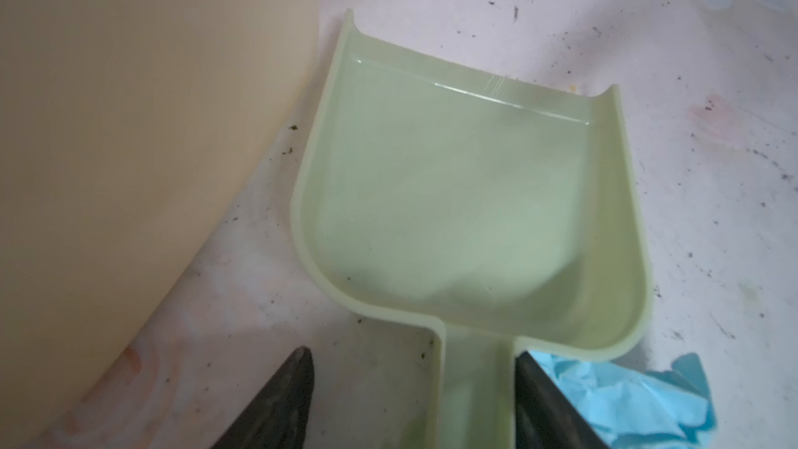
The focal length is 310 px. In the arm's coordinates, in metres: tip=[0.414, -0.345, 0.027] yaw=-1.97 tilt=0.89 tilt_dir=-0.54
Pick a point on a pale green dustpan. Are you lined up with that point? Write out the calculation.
Pale green dustpan: pixel (466, 225)
Where the gripper would land, going straight down: (402, 365)
Error right in the image ≈ 0.025 m
Error up in the image ≈ 0.045 m
Image right, in the arm's axes = (cos(yaw), sin(yaw)) = (cos(-1.97), sin(-1.97)) = (-0.389, -0.921)
Image up, in the arm's axes = (-sin(yaw), cos(yaw)) = (0.921, -0.389)
Move = error right × image right + error up × image up = 0.025 × (-0.389, -0.921) + 0.045 × (0.921, -0.389) = (0.032, -0.041) m
New position = tip + move = (0.414, -0.345) + (0.032, -0.041) = (0.446, -0.386) m
Distance to move = √(0.032² + (-0.041)²) = 0.052 m
Lined up (within 0.02 m)? 0.052 ≥ 0.02, so no
